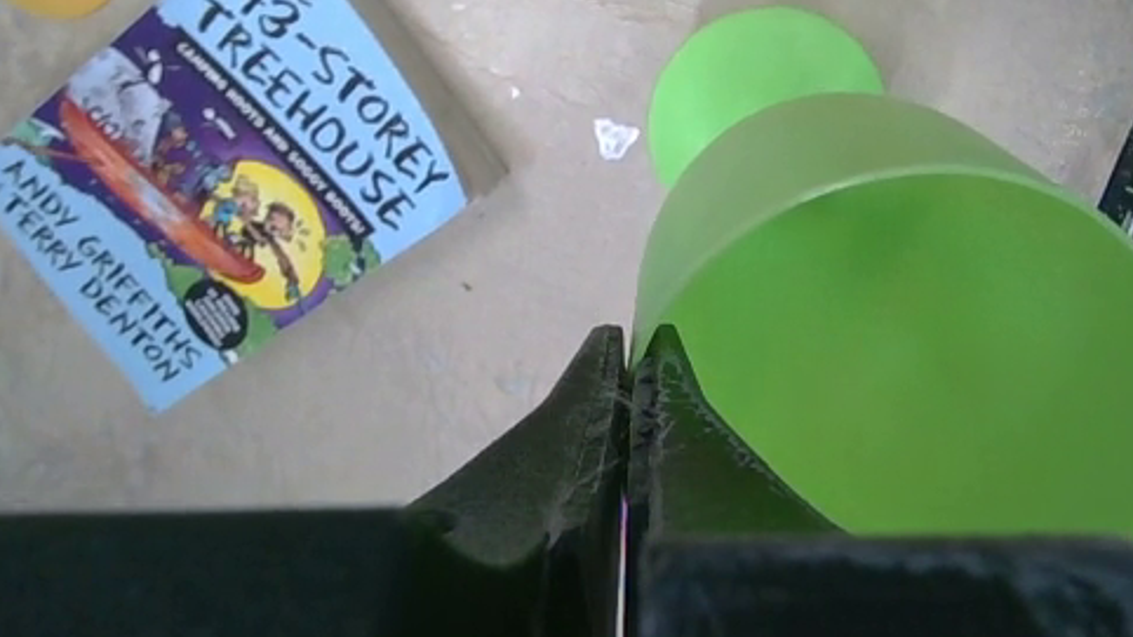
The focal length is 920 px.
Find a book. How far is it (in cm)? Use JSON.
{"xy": [259, 146], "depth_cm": 35.4}
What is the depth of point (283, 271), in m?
0.368
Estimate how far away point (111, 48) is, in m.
0.351
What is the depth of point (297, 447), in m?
0.428
